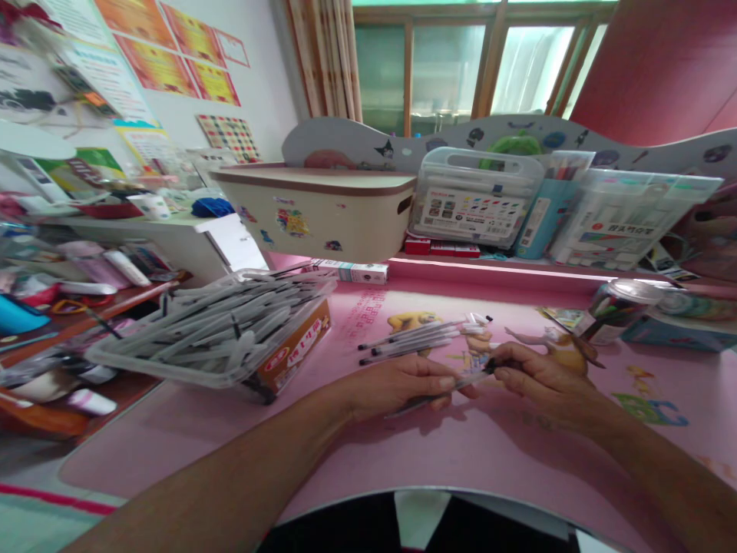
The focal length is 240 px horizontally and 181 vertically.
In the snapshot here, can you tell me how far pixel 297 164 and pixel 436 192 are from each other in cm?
26.2

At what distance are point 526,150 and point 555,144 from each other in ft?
0.139

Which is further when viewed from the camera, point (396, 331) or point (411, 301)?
point (411, 301)

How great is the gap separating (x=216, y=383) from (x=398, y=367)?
0.158 m

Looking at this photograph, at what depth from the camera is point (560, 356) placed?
316 millimetres

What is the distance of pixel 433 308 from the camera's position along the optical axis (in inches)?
17.32

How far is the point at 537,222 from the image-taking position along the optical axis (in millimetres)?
293

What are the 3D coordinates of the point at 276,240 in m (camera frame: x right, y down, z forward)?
(-0.120, -0.065, 0.356)

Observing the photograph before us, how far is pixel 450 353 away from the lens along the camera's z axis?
1.128 ft

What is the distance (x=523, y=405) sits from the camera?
0.848 ft

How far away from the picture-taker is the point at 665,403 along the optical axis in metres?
0.236

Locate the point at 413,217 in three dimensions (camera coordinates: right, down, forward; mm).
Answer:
(70, -119, 357)

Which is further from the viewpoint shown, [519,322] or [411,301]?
[411,301]

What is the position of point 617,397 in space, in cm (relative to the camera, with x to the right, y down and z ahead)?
(31.9, 20.9, 25.2)

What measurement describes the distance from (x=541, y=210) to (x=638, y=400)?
1.151ft

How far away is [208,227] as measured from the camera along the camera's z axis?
2.739 ft

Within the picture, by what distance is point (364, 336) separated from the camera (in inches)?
15.63

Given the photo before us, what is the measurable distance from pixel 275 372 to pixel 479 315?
324mm

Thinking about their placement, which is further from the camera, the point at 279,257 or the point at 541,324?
the point at 279,257

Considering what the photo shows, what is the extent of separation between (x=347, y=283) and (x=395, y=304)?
14.2 centimetres

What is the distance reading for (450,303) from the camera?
1.476 feet
